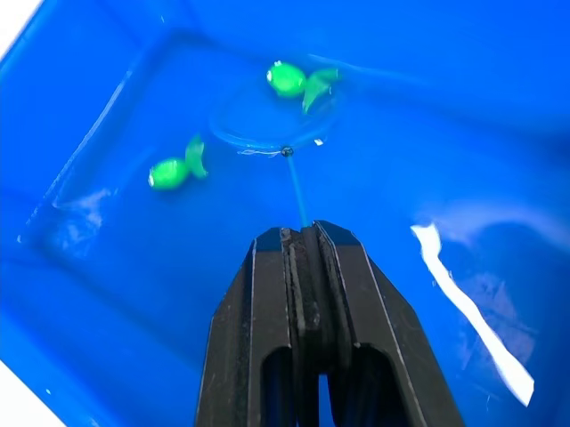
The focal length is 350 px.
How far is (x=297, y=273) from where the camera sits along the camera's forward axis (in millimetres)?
69

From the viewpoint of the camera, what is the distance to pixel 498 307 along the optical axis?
0.12 m

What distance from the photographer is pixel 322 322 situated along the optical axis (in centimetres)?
6.2

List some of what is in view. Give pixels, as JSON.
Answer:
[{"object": "net", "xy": [272, 125]}]

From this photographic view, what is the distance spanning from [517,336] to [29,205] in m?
0.23

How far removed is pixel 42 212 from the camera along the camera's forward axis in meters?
0.19

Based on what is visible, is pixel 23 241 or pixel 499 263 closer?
pixel 499 263

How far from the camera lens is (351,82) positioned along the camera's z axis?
6.40 inches

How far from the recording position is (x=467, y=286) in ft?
0.42

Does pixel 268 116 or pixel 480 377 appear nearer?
pixel 480 377

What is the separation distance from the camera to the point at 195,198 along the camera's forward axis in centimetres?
16.9

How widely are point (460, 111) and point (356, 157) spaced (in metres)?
0.05

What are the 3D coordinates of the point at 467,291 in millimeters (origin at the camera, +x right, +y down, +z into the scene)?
(67, 30, 128)

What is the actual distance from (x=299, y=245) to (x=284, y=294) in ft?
0.05

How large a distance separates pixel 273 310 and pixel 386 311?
0.02 m

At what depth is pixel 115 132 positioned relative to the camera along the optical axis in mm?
198

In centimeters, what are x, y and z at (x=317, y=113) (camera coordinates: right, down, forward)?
(1.5, -4.6, 16.4)
